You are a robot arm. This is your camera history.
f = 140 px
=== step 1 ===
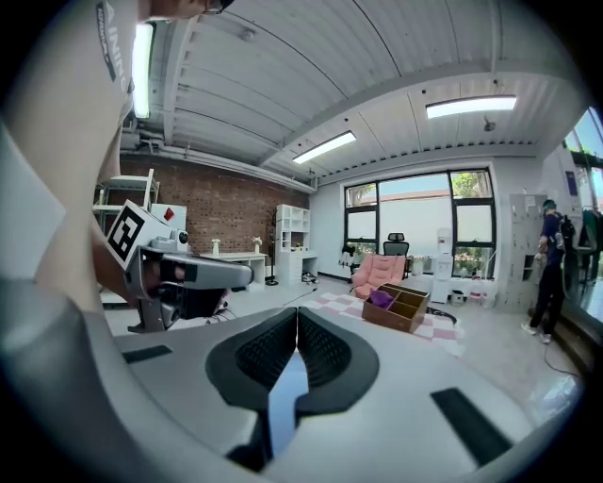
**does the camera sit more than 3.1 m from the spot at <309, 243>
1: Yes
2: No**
1

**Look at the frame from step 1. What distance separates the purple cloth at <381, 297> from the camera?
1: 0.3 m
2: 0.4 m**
2

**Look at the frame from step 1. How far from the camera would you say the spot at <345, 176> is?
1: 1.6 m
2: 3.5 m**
2

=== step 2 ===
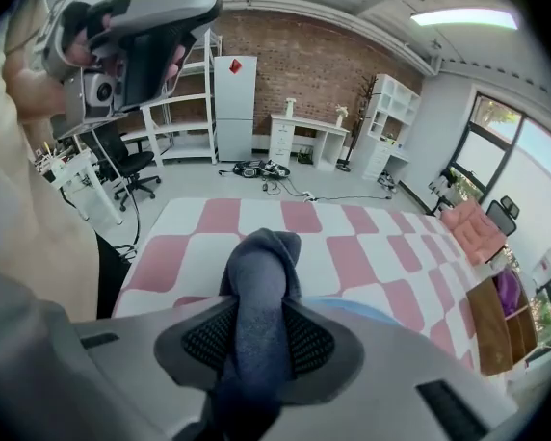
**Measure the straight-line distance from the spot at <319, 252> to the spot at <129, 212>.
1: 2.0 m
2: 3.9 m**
1

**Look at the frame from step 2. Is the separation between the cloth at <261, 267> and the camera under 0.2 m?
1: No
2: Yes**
2

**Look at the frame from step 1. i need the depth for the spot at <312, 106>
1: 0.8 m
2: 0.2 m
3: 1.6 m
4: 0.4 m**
3

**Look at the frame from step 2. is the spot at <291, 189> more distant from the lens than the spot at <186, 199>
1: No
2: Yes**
2

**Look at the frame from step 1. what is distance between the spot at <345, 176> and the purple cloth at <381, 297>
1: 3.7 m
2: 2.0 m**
1

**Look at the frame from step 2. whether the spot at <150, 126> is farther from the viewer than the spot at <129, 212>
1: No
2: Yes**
2

